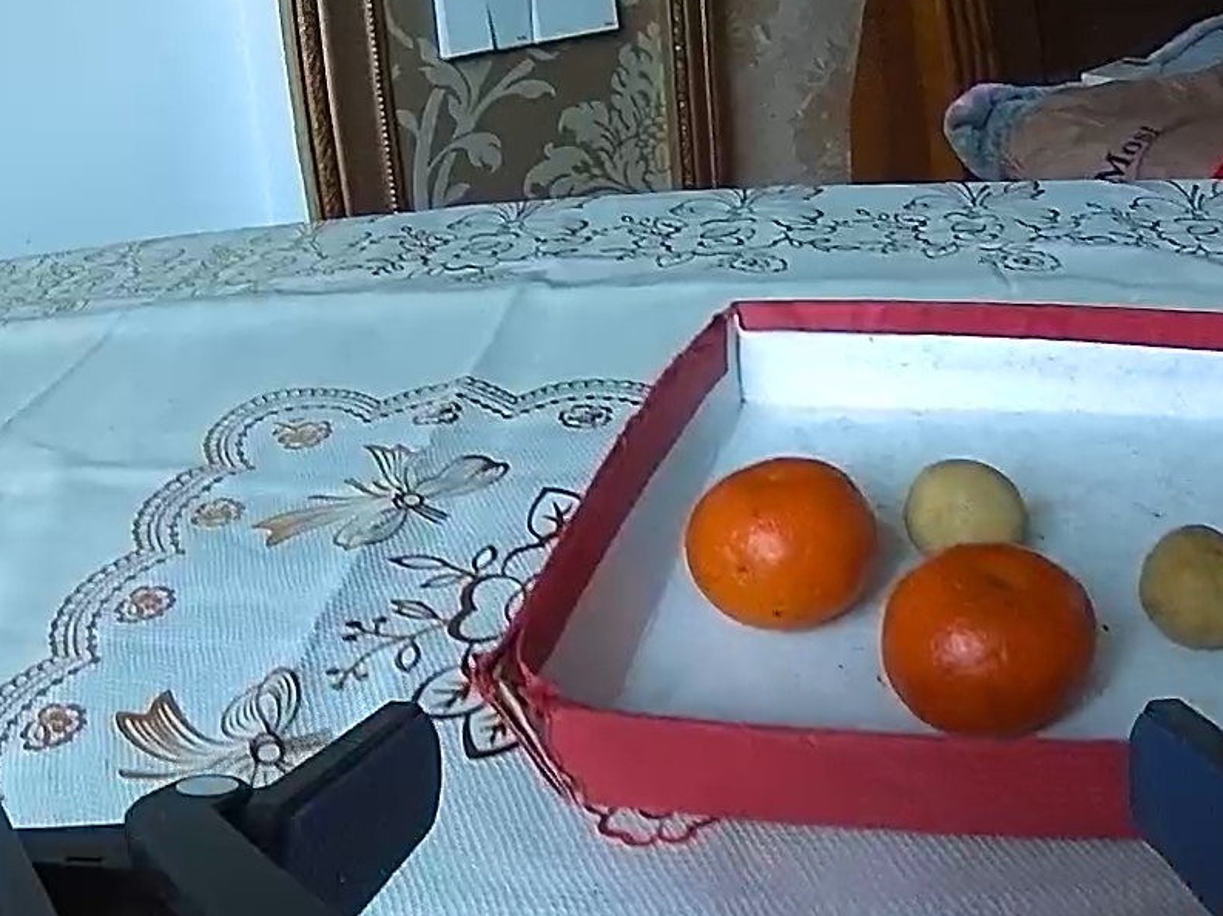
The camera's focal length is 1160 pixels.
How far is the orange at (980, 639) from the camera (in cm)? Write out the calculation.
Real size ≈ 4.5 cm
Opposite edges: (881, 639), (1095, 639)
Size in pixels = 1095 - 881 = 214 px
Depth = focal length * real size / size in pixels = 1160 * 4.5 / 214 = 24.4 cm
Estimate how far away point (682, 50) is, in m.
1.063
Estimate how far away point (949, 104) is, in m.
1.199
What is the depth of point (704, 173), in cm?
112.6
